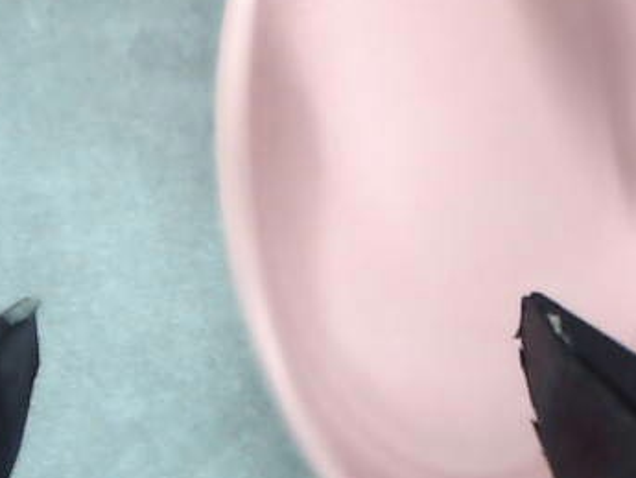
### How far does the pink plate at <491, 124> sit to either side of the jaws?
right: 0.06 m

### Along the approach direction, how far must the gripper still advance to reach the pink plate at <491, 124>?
0.12 m

